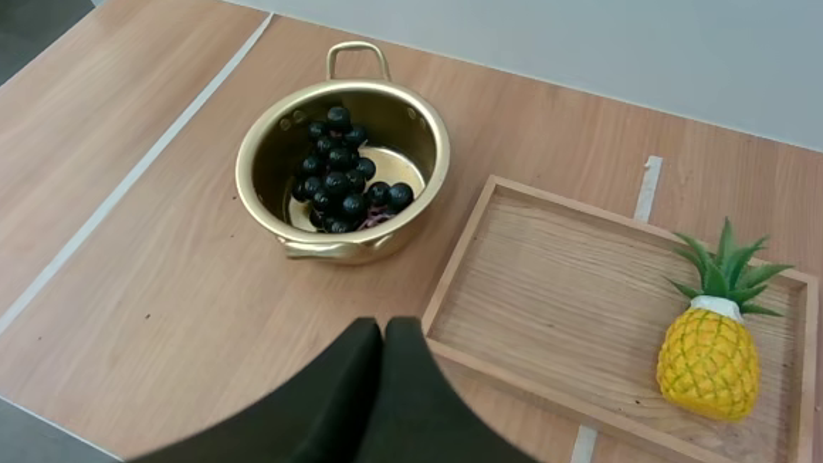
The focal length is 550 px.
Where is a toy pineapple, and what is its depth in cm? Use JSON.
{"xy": [707, 372], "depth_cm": 32.6}
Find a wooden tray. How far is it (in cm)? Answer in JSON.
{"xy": [555, 304], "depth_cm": 41.2}
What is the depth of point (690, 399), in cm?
33.1
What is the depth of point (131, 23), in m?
0.636
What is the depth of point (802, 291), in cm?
40.3
